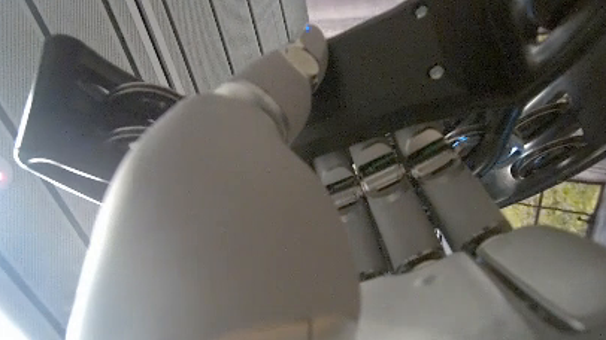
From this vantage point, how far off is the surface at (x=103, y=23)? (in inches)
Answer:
47.0 in
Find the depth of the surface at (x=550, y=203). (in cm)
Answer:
58.8 cm
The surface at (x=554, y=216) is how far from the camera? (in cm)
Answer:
59.3 cm
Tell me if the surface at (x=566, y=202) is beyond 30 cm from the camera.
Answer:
yes
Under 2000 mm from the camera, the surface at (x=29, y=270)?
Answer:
yes
